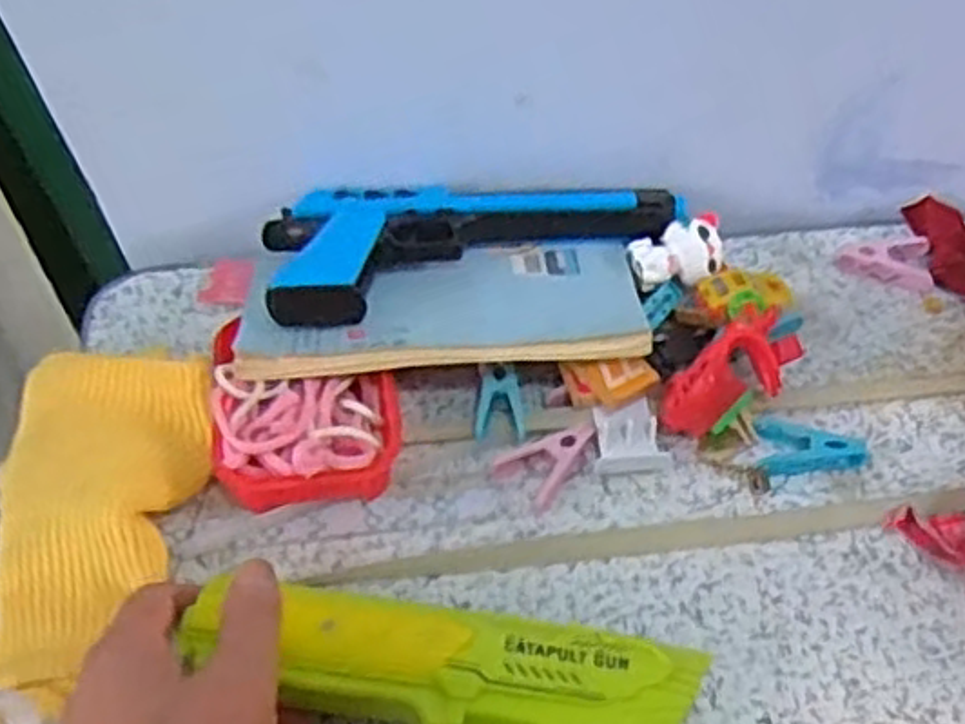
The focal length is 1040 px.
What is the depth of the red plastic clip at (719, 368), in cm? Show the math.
Endpoints: (660, 426), (777, 311)
Physical size ≈ 8.1 cm
Size in pixels = √((777 - 660)² + (426 - 311)²) = 164 px
Distance from the camera = focal length × physical size / size in pixels = 1040 × 8.1 / 164 = 51.4 cm
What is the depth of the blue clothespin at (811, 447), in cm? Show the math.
Endpoints: (756, 462), (869, 458)
Physical size ≈ 5.7 cm
Size in pixels = √((869 - 756)² + (462 - 458)²) = 113 px
Distance from the camera = focal length × physical size / size in pixels = 1040 × 5.7 / 113 = 52.5 cm
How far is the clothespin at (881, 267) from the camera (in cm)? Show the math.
Endpoints: (836, 260), (935, 287)
Physical size ≈ 5.8 cm
Size in pixels = √((935 - 836)² + (287 - 260)²) = 103 px
Distance from the camera = focal length × physical size / size in pixels = 1040 × 5.8 / 103 = 58.6 cm
